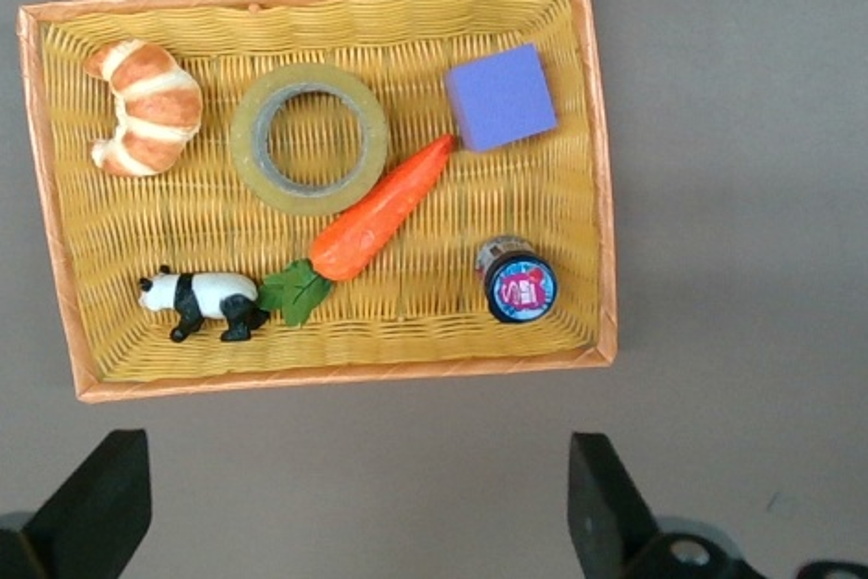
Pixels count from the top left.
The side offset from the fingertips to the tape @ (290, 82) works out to 0.070 metres left.
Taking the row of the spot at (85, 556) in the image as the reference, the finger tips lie above it.
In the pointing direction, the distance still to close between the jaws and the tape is 0.350 metres.
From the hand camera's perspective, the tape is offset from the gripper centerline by 0.119 metres up.
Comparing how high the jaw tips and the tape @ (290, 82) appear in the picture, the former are lower.
